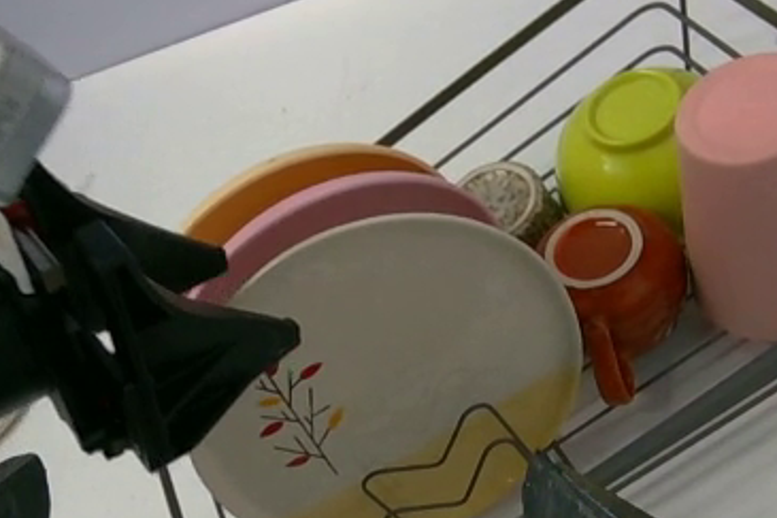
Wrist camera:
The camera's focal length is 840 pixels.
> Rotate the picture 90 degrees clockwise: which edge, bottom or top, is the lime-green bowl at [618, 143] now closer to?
Bottom
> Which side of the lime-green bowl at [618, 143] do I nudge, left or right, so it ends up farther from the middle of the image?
Left
